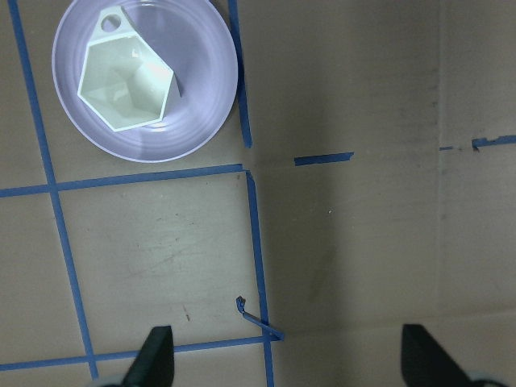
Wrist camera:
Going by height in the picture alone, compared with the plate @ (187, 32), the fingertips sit lower.
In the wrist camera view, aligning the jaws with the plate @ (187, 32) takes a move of 3.7 in left and 8.3 in up.
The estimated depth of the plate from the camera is 16.4 in.
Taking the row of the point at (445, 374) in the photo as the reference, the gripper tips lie above it.
